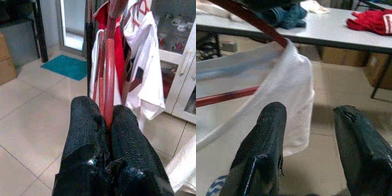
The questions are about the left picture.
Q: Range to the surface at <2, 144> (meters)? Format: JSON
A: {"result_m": 1.08}
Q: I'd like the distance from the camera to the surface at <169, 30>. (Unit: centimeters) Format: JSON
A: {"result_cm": 107}
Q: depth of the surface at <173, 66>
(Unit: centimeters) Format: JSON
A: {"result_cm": 110}
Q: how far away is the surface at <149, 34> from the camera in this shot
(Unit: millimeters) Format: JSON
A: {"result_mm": 459}
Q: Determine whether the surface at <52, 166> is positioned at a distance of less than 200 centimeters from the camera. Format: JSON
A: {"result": true}
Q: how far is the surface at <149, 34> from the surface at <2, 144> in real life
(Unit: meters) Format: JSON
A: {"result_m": 1.06}
